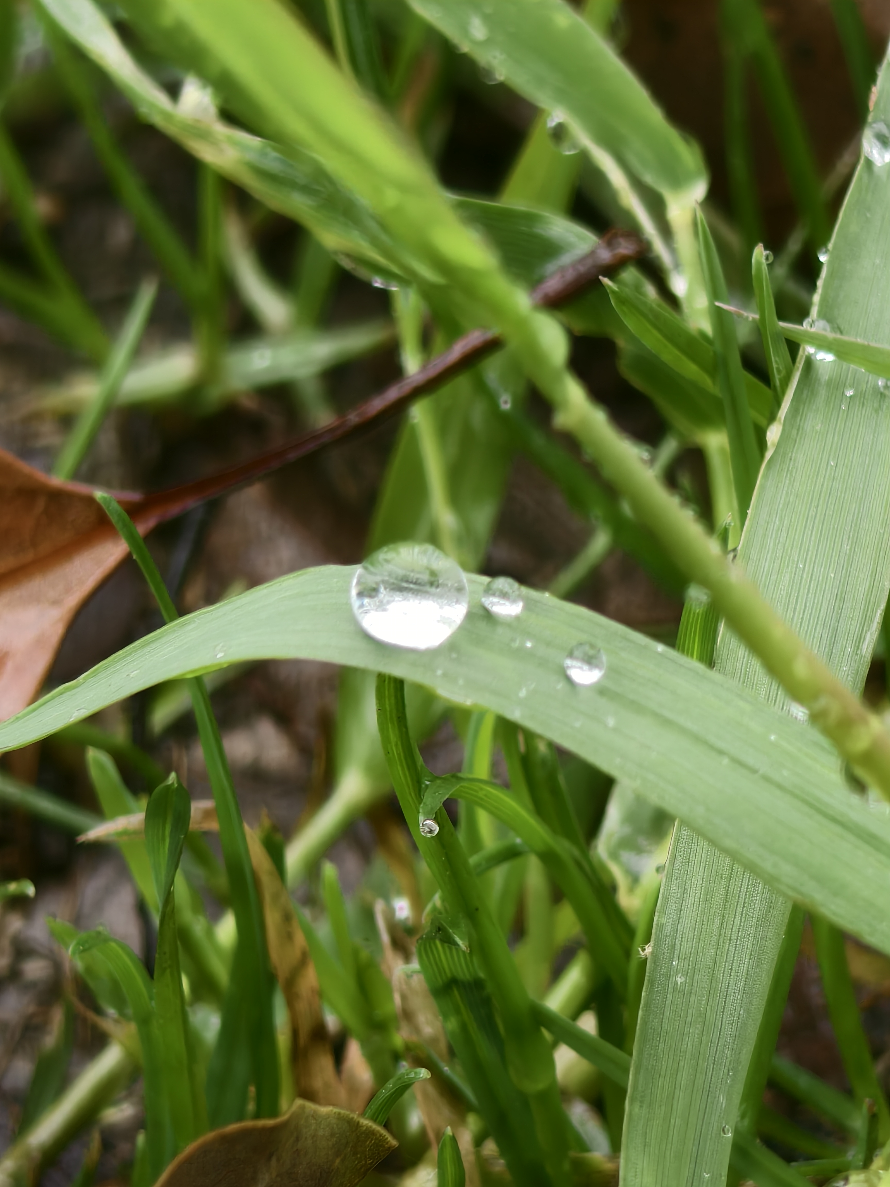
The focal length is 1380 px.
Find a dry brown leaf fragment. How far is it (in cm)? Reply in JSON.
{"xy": [294, 984], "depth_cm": 6.8}
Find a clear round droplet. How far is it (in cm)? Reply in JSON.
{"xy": [410, 596], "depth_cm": 5.4}
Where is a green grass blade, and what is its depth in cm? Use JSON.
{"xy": [229, 849], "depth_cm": 6.4}
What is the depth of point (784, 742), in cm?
5.1
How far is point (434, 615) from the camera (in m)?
0.05
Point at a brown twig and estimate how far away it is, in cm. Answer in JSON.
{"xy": [392, 394], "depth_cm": 7.8}
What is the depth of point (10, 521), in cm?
7.3
